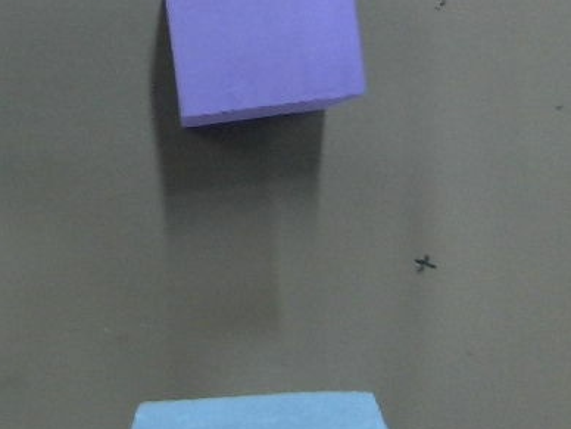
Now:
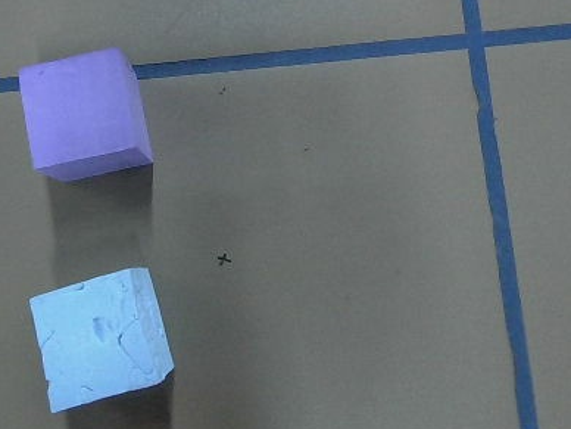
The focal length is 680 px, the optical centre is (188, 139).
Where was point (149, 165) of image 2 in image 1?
[320, 112]
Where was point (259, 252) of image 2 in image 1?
[480, 259]
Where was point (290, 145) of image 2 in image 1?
[537, 99]
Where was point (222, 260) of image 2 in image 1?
[424, 266]
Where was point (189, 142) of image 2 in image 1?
[383, 81]
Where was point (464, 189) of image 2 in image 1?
out of view
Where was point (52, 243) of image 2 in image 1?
[160, 223]
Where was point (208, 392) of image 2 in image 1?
out of view
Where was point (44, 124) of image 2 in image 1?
[205, 39]
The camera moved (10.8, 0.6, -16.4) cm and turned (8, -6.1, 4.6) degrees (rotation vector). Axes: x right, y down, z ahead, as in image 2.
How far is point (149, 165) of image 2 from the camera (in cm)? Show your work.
Match in image 1: (320, 112)
Lens distortion: small
Without the rotation = (320, 112) rotated by (-8, 6.1, -4.6) degrees = (399, 194)
Parallax in x = 399 − 149 = 250 px
Pixels from centre = 399 − 188 = 211 px
Depth = (focal length × move right − pixels from centre × move ahead) / parallax = (680 × 10.8 − 211 × (-16.4)) / 250 = (7344 − (-3460.4)) / 250 = 10804.4 / 250 = 43.2 cm
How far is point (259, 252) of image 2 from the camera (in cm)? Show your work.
Match in image 1: (480, 259)
Lens distortion: small
Without the rotation = (480, 259) rotated by (-8, 6.1, -4.6) degrees = (596, 340)
Parallax in x = 596 − 259 = 337 px
Pixels from centre = 596 − 188 = 408 px
Depth = (focal length × move right − pixels from centre × move ahead) / parallax = (680 × 10.8 − 408 × (-16.4)) / 337 = (7344 − (-6691.2)) / 337 = 14035.2 / 337 = 41.6 cm
